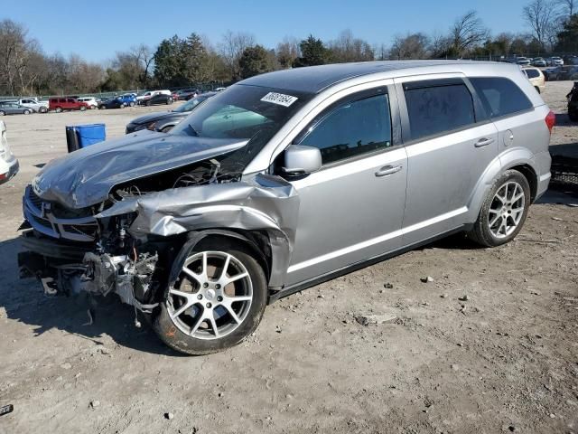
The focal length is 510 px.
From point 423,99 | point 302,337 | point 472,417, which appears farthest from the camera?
point 423,99

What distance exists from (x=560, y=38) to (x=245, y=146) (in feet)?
294

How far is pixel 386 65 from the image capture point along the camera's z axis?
15.0ft

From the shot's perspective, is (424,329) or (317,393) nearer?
(317,393)

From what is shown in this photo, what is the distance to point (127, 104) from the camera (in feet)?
188

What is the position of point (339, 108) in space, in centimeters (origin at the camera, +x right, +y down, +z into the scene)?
(39, -83, 392)

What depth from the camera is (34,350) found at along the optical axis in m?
3.68

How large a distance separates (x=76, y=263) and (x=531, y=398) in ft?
10.2

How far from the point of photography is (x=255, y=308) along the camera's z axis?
3605 millimetres

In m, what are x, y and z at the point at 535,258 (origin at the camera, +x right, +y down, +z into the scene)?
(2.43, 0.41, 5.02)

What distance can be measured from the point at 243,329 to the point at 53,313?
1.75 m

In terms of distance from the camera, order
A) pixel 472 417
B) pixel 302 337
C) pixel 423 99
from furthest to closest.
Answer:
pixel 423 99, pixel 302 337, pixel 472 417

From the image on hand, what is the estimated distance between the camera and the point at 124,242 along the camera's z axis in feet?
10.9

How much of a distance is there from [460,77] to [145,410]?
3.91 metres

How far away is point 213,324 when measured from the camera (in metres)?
3.49

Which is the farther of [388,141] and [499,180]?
[499,180]

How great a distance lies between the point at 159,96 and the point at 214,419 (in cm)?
5738

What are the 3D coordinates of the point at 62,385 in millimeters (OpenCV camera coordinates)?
(-1453, 1082, 3262)

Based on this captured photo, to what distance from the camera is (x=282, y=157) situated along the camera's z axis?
3.68 metres

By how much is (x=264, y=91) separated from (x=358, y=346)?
2.27m

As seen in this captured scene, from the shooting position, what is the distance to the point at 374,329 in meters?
3.81

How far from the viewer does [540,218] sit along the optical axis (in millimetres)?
6230

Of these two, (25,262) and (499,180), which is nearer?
(25,262)
